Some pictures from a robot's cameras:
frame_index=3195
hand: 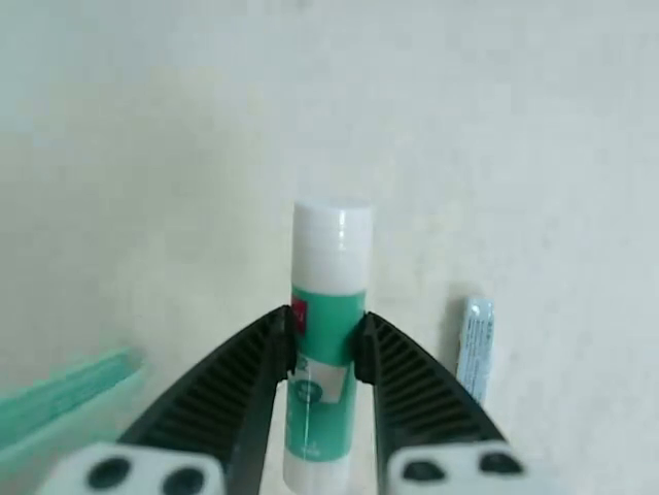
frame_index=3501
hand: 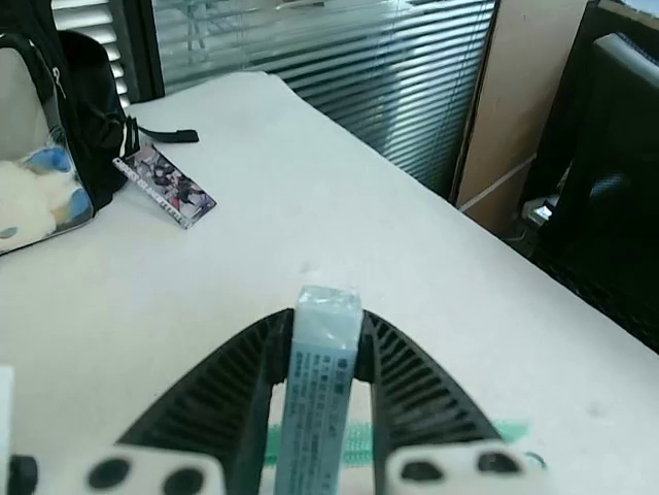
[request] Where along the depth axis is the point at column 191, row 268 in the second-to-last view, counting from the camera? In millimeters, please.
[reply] 264
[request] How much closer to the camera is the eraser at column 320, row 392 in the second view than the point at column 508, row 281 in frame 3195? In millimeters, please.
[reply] 137
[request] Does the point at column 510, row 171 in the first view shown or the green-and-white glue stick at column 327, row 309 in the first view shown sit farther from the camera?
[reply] point at column 510, row 171 in the first view shown
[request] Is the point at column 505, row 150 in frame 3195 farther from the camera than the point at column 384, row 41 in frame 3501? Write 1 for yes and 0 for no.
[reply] 0
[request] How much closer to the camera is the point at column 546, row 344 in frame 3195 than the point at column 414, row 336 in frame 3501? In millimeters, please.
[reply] 158
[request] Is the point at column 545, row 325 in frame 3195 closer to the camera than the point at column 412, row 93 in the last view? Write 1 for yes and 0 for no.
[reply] 1
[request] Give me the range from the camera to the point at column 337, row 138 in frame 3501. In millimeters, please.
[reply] 626
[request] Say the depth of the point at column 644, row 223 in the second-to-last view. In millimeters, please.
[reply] 262
